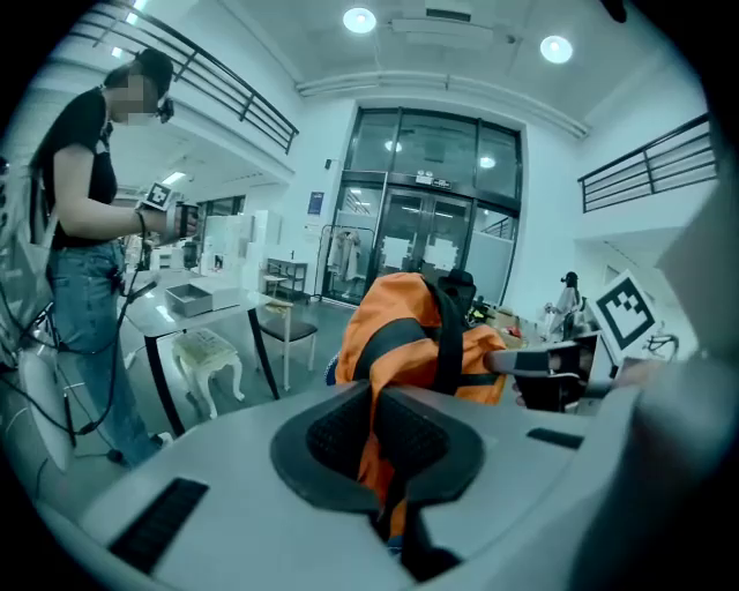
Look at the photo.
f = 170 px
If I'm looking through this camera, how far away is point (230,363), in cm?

~81.1 cm

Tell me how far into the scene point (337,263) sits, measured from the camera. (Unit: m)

~3.055 m

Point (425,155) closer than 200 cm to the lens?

no

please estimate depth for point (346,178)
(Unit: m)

~3.154 m

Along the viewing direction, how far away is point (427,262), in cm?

~307.6 cm

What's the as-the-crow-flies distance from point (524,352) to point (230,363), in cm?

~120.3 cm

